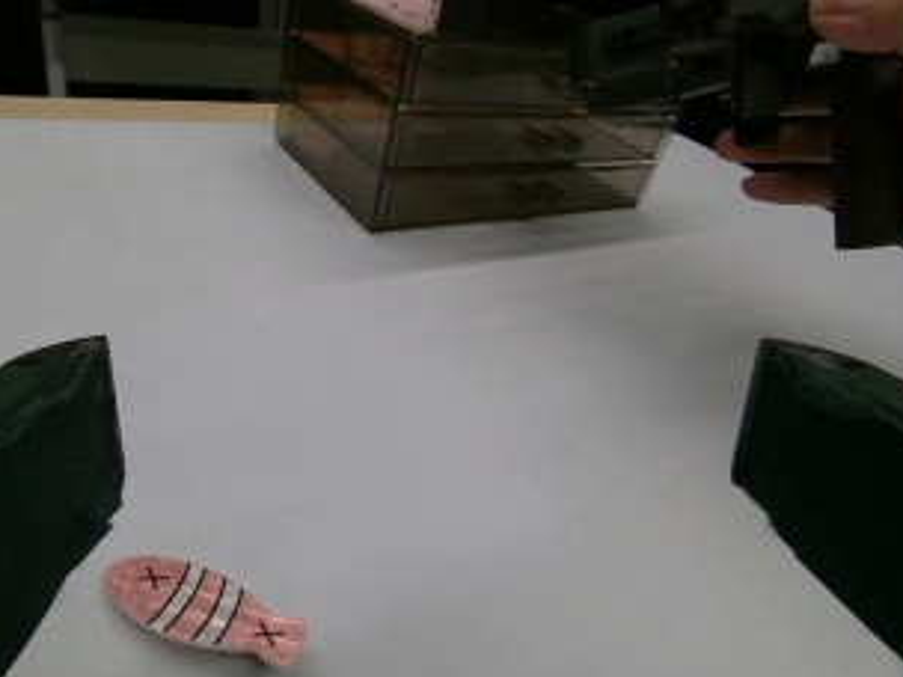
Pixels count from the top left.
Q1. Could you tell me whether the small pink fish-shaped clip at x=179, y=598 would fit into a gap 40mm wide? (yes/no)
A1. Yes.

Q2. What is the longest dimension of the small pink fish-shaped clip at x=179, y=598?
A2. ~53mm.

